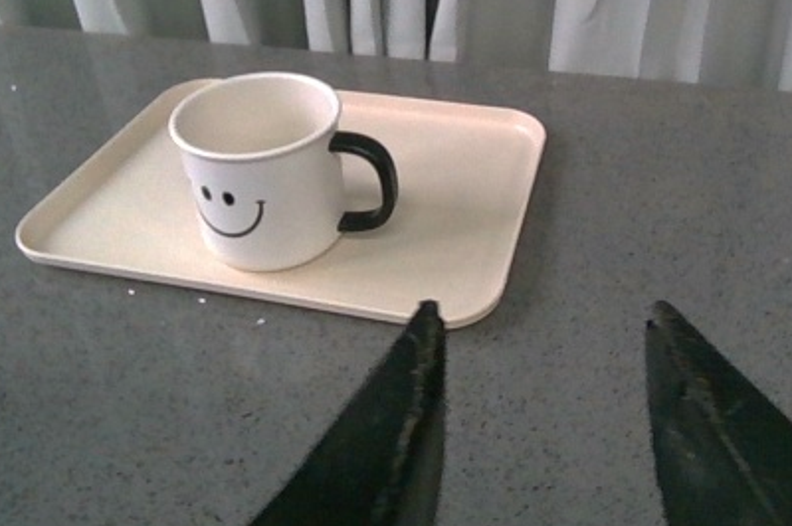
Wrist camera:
find the forward offset of the mug from the fingertips along the tool axis
[A] 0.28m
[B] 0.50m
Answer:
A
Determine if the mug is positioned left of the end effector.
[A] No
[B] Yes
Answer:
B
